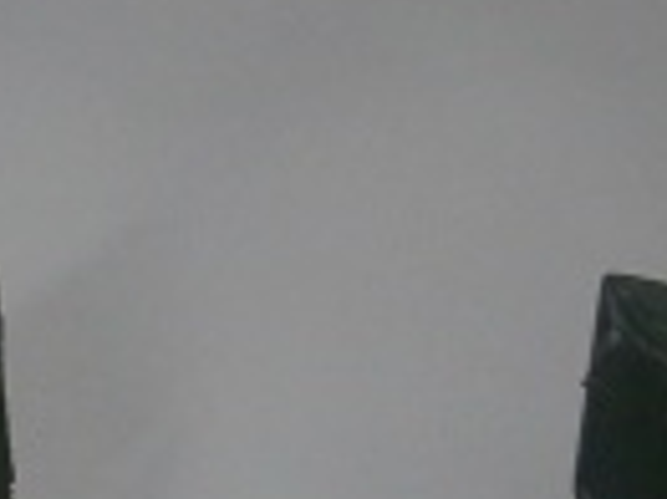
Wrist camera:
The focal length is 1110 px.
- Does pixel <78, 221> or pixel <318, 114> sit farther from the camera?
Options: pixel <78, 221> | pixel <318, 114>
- pixel <318, 114>
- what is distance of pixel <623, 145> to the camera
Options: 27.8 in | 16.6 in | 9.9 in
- 9.9 in
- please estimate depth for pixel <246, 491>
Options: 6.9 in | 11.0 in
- 6.9 in
